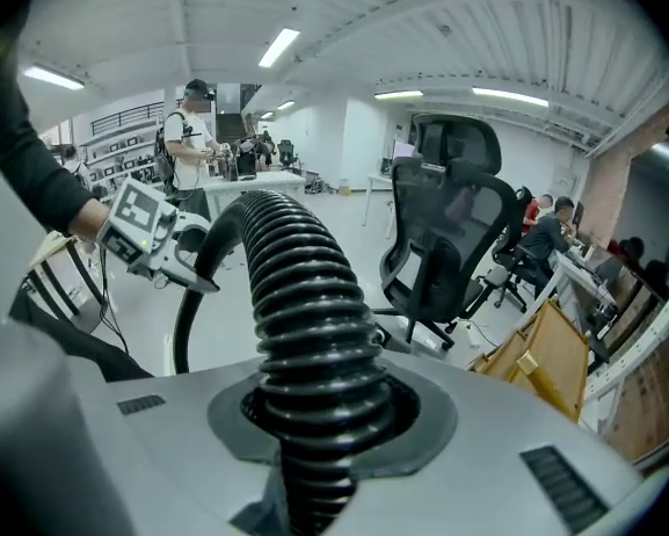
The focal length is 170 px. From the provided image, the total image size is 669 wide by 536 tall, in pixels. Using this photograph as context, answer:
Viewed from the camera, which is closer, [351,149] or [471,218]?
[471,218]

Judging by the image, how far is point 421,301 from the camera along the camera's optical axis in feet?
2.427

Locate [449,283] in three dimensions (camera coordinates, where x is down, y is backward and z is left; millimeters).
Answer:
(69, -664, -482)

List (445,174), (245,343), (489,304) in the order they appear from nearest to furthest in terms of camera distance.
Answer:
(445,174) → (245,343) → (489,304)

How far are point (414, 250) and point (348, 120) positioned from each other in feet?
14.152

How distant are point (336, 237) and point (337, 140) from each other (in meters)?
3.043

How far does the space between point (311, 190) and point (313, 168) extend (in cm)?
106.1

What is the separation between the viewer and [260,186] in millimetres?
1242

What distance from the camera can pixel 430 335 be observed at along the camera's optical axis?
3.703 feet

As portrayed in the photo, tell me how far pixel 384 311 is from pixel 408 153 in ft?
7.941

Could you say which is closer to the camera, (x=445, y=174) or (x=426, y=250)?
(x=445, y=174)

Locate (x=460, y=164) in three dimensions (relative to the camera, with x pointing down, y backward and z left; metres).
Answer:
(-0.311, -0.415, -0.384)

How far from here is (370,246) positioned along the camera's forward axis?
2129 mm

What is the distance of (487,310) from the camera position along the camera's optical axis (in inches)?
53.12

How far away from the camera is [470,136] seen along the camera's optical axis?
0.354m

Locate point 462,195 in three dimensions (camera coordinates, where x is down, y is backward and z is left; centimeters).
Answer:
(-22.8, -46.2, -40.8)

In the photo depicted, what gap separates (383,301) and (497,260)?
4.848 ft

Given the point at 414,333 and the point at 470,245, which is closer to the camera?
the point at 470,245

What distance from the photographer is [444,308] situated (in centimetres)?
68.7

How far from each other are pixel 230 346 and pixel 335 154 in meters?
4.478

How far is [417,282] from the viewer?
72.8 cm

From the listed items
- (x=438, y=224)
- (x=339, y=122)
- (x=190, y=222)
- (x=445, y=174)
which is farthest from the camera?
(x=339, y=122)

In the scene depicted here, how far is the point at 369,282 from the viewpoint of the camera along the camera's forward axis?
1.574 metres
